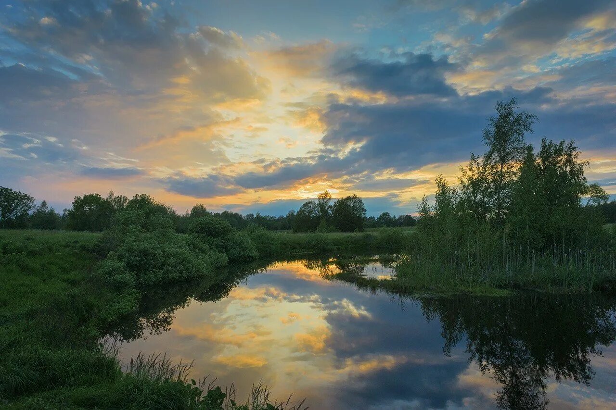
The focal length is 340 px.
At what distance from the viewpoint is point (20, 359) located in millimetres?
6867

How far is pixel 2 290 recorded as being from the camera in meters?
13.0

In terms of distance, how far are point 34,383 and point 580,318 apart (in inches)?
687

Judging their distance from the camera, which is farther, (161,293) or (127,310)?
(161,293)

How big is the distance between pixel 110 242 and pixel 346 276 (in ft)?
56.5

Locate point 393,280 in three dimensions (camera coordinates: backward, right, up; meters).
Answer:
(-21.55, 5.47, -4.81)

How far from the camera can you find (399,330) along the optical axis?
13031mm

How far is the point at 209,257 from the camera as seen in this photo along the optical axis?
31812 millimetres

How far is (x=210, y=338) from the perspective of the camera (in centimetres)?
1273

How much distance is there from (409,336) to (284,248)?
38.6 meters

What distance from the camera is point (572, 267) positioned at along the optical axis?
60.1ft

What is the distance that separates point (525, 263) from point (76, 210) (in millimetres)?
50973

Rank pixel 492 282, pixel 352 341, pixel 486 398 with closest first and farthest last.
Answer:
pixel 486 398
pixel 352 341
pixel 492 282

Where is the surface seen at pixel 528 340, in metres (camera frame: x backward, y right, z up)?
(-11.41, 7.42, -4.56)

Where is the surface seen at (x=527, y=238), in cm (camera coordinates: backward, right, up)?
(-2086, 1354, -205)

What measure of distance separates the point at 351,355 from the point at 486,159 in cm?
2212

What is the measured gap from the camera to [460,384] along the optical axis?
8.78m

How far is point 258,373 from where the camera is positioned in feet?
31.2

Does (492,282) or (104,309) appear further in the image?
(492,282)

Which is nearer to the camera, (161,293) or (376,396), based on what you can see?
(376,396)

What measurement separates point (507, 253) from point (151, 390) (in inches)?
853

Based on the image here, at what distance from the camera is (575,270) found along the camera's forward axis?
18219mm

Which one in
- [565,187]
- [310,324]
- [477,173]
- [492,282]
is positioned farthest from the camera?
[477,173]
